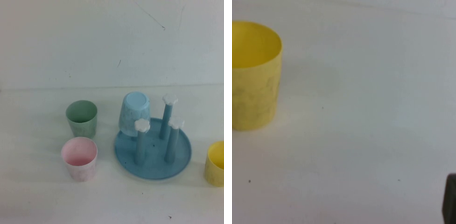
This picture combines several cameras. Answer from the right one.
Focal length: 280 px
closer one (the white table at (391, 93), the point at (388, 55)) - the white table at (391, 93)
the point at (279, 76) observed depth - 28.8 cm
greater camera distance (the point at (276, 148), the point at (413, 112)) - the point at (413, 112)
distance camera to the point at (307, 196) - 25.9 cm
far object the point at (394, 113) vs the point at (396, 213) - the point at (394, 113)
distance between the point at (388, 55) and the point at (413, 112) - 12.6 cm
